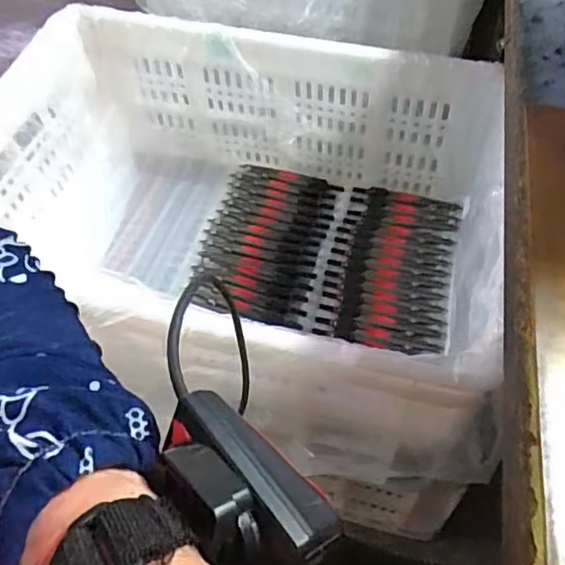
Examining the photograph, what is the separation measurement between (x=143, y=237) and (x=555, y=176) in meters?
0.48

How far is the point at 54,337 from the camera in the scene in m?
0.23

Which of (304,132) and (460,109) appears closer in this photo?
(460,109)

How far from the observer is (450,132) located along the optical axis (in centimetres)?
60.9

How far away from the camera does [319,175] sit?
710 millimetres

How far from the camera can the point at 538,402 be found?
225 mm

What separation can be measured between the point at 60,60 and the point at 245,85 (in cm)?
18.8

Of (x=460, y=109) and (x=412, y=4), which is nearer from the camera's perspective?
(x=460, y=109)

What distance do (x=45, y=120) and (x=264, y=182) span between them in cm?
24.6

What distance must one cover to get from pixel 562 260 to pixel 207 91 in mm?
491

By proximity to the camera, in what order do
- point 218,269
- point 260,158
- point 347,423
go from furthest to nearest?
point 260,158 > point 218,269 > point 347,423

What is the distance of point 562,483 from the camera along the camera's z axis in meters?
0.20

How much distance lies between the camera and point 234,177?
0.72 meters

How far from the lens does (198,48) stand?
0.61m

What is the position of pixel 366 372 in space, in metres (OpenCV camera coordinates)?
(0.057, 0.060, 0.386)

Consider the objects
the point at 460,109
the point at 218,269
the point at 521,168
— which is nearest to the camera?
the point at 521,168

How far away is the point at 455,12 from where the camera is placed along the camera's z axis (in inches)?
29.90

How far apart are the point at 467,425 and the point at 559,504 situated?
8.18 inches

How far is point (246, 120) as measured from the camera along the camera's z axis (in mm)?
681

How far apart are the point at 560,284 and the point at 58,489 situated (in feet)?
0.71

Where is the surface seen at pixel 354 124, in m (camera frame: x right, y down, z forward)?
(0.080, -0.173, 0.629)

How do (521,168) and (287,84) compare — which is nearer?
(521,168)

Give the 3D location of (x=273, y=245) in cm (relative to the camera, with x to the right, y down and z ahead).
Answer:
(-0.9, -4.2, 66.0)
